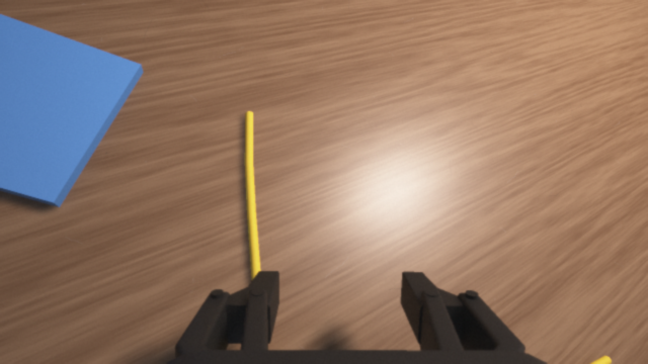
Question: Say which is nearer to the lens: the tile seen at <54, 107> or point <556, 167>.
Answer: tile seen at <54, 107>

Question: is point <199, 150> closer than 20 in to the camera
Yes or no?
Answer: Yes.

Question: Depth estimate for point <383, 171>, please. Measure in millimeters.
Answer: 220

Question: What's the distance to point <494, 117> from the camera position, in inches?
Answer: 10.6

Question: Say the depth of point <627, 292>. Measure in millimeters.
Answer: 237

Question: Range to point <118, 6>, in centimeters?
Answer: 21.3

